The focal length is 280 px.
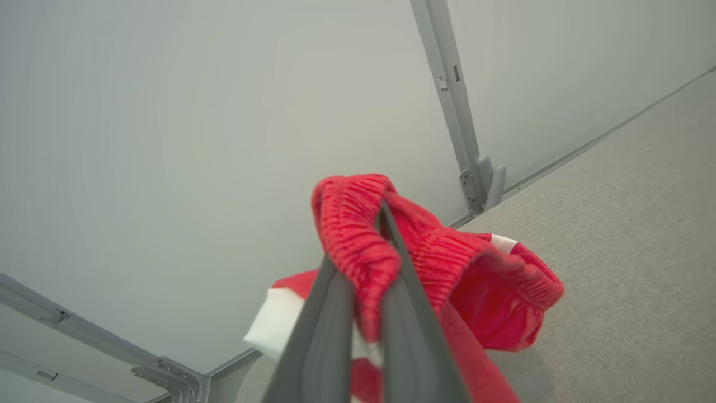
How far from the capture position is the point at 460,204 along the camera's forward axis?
0.733 m

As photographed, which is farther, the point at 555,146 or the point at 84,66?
the point at 555,146

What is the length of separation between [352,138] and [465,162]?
1.005ft

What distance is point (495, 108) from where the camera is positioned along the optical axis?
0.628 meters

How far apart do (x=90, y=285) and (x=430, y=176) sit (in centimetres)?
72.7

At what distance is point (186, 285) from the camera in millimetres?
561

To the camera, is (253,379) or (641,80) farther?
(641,80)

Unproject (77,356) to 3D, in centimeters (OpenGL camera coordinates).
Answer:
(-57.8, -32.9, -52.1)

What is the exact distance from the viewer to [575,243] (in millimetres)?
318

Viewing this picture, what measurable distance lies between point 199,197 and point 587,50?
0.926 meters

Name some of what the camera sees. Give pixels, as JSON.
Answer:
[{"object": "garment", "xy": [476, 268]}]

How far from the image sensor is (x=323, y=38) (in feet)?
1.433

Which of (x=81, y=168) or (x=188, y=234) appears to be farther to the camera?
(x=188, y=234)

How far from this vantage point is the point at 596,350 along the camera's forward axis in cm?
24.2

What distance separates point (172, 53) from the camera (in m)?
0.370

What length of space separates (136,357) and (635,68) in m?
1.389

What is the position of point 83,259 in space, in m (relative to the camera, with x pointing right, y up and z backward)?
(-0.484, -0.112, -0.457)

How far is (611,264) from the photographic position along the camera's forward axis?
11.21 inches
